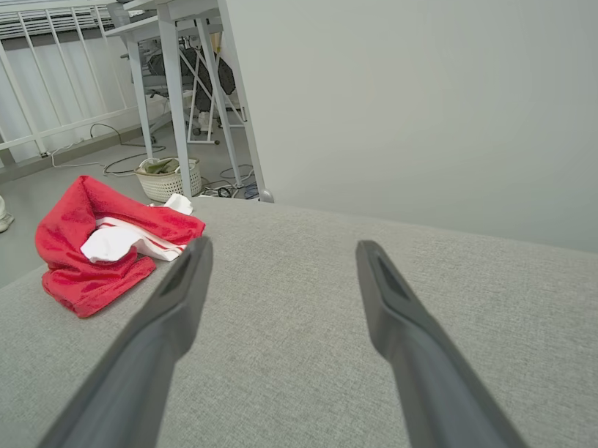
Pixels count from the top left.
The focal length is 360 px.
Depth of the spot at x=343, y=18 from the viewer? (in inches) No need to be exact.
roughly 24 inches

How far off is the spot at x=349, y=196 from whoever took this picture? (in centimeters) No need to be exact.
roughly 77 centimeters

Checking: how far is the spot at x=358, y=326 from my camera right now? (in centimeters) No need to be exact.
roughly 29 centimeters

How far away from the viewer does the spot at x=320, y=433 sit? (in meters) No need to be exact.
roughly 0.22 meters

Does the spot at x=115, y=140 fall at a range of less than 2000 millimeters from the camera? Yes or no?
no

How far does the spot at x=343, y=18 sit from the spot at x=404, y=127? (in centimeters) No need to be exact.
roughly 21 centimeters

